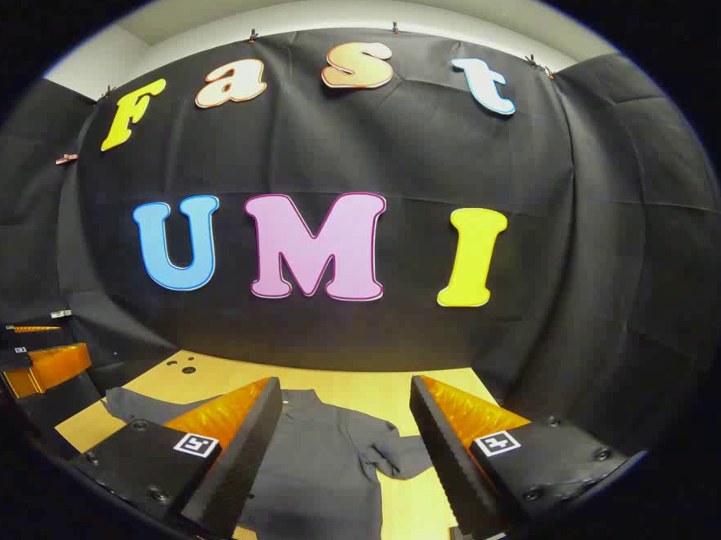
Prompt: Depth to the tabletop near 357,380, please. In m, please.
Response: 0.735 metres

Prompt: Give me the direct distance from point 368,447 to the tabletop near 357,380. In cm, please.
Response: 29.8 centimetres

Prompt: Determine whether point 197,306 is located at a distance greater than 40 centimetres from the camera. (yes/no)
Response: Yes

